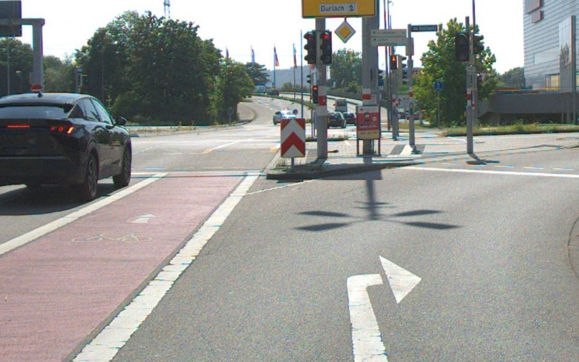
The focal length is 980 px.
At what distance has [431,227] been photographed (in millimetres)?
12351

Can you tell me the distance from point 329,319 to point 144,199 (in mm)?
9646

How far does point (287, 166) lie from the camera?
71.7 ft

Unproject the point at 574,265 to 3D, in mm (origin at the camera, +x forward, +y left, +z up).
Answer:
(9427, -2765, -787)

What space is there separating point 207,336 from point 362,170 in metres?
14.6

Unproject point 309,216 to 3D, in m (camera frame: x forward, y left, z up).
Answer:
(13.88, -0.28, -0.47)

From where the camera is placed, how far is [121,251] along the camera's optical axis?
10.8 metres

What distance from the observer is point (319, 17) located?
2544 centimetres

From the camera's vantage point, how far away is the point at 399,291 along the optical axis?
27.8 ft

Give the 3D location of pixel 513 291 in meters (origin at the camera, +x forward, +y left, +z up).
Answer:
(8.33, -1.91, -0.90)

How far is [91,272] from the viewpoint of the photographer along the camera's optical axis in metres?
9.57

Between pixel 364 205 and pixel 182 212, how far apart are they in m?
2.73

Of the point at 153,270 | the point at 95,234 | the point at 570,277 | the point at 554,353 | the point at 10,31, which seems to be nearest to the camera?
the point at 554,353

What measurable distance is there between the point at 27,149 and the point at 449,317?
9397mm

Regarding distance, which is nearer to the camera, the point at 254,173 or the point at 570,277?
the point at 570,277

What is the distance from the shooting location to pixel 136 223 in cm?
1317

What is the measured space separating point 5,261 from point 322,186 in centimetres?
886

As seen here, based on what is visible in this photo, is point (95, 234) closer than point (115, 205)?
Yes

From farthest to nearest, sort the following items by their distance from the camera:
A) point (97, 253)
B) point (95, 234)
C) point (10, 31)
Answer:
point (10, 31) → point (95, 234) → point (97, 253)

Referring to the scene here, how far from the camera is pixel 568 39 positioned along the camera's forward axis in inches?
2210

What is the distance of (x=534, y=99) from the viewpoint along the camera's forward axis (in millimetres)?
66026

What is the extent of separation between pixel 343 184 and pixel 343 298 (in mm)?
10351
